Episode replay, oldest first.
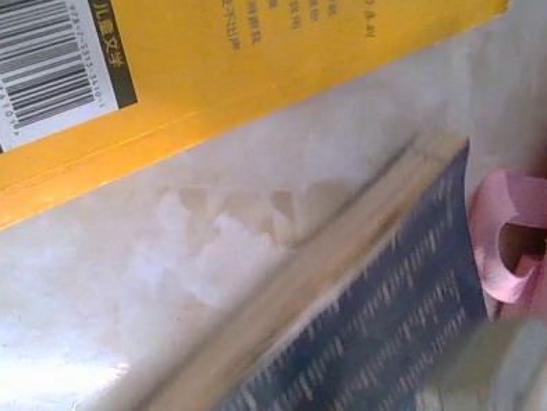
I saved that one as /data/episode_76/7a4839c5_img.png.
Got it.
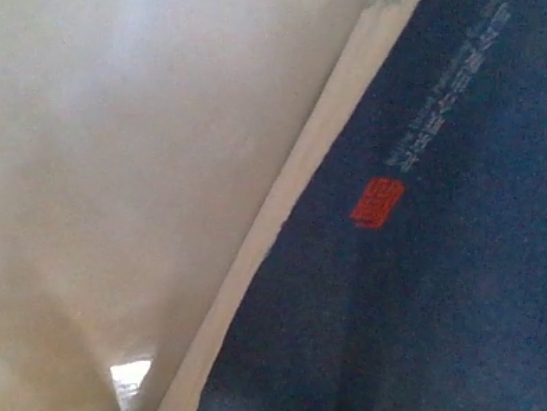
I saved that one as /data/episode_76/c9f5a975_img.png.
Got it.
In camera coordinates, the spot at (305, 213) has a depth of 77 mm.
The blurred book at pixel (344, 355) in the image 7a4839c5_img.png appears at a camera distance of 220 mm.
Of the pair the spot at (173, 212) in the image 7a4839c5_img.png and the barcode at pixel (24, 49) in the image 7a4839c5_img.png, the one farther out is the spot at (173, 212) in the image 7a4839c5_img.png.
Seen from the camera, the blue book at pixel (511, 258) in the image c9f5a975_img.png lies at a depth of 89 mm.
